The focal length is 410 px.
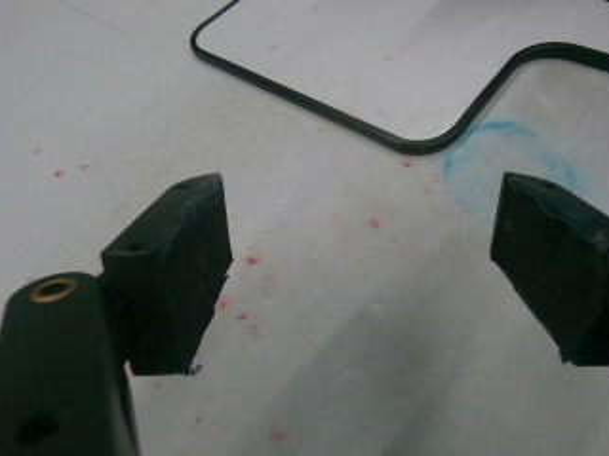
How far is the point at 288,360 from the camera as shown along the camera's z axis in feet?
0.420

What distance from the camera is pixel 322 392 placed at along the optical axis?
0.121 meters

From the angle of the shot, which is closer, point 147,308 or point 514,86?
point 147,308

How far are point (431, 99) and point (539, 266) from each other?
0.103 m

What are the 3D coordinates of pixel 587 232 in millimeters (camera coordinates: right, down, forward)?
(53, 1, 73)

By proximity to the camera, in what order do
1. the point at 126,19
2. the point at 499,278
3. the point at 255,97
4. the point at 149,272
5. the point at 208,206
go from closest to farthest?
the point at 149,272
the point at 208,206
the point at 499,278
the point at 255,97
the point at 126,19

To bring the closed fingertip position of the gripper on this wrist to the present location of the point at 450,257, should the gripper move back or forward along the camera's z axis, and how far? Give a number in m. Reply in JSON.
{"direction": "forward", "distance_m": 0.026}

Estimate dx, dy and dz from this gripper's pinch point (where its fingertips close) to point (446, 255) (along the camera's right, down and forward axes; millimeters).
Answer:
(33, 14, 27)

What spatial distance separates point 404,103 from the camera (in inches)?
6.69

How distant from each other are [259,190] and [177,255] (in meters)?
0.085

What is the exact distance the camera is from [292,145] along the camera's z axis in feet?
0.576

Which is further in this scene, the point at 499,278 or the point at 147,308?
the point at 499,278

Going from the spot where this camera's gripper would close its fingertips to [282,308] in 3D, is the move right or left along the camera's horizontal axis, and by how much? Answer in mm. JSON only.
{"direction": "left", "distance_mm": 21}

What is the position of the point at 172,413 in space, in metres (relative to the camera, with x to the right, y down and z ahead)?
(-0.040, 0.056, 0.128)

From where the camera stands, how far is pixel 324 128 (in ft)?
0.580

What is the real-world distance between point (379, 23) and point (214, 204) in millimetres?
150

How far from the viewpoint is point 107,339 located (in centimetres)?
6.6

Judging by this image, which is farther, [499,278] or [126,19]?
[126,19]

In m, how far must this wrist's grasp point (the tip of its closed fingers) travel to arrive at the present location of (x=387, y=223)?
0.042

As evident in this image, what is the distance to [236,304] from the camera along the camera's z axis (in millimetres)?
142

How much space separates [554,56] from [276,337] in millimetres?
164

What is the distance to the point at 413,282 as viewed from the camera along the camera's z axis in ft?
0.432

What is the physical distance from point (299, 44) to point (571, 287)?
0.574ft

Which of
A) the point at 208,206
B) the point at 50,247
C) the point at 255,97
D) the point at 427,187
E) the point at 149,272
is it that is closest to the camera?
the point at 149,272

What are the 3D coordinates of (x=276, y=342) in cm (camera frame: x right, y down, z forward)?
(-0.8, 3.6, 13.2)

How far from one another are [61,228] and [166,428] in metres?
0.099

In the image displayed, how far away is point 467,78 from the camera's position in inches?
6.67
